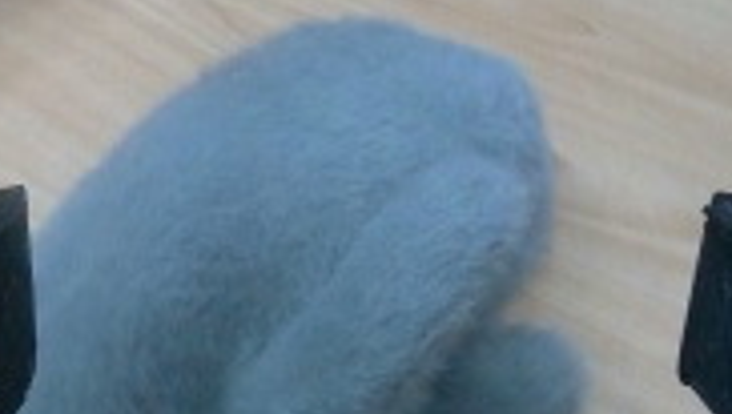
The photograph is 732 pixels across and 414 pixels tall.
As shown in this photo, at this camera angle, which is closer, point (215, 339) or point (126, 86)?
point (215, 339)

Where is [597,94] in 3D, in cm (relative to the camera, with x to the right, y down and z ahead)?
(7.3, -3.6, 28.9)

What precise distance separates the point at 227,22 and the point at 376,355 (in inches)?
6.93

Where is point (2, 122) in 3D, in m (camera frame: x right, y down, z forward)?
(-0.118, -0.027, 0.273)

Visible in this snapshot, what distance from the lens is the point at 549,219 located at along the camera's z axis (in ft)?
0.831

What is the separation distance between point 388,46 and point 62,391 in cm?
11.6

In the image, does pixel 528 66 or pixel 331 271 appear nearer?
pixel 331 271

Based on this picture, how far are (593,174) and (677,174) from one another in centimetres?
2.4

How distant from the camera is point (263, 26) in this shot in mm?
308

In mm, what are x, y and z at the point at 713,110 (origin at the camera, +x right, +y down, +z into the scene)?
(108, -30, 285)

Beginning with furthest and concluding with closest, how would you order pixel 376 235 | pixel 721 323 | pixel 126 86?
1. pixel 126 86
2. pixel 376 235
3. pixel 721 323

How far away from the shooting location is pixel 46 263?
0.593ft

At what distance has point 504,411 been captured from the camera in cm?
19.1

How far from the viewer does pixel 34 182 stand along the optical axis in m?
0.257

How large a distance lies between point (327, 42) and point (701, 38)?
0.150 metres

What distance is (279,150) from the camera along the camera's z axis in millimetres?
191

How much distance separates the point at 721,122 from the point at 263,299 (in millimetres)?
173

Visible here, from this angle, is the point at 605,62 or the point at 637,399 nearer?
the point at 637,399

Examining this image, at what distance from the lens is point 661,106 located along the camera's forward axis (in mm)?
286

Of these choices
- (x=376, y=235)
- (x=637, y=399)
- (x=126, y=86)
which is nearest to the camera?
(x=376, y=235)

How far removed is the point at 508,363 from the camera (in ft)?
0.648

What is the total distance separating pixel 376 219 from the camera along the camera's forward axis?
0.186 metres

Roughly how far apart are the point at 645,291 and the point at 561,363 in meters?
0.050
